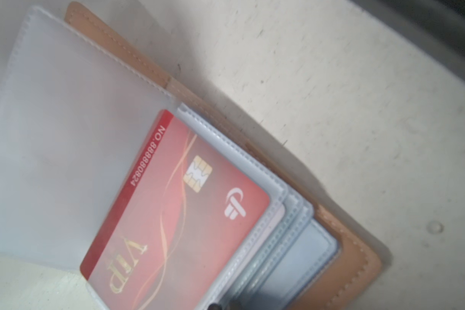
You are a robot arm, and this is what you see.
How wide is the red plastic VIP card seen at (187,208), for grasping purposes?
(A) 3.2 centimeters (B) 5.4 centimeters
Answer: (B)
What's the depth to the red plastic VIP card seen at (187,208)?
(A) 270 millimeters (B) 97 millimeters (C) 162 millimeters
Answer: (B)
